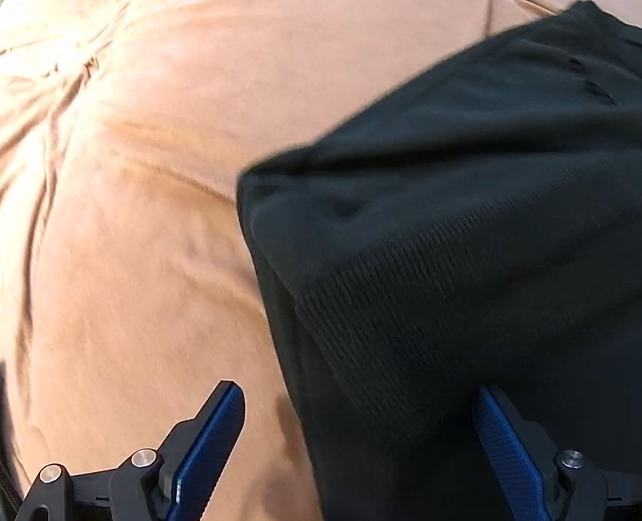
Point (x=605, y=366) and point (x=307, y=27) differ in depth, and the closer of them is point (x=605, y=366).
Relative to point (x=310, y=147), point (x=68, y=205) is further back by 7.3 cm.
Along the camera's viewing axis, point (x=513, y=148) is 12.9 cm out.
In camera coordinates, point (x=262, y=205) has a depth of 14.0 cm.
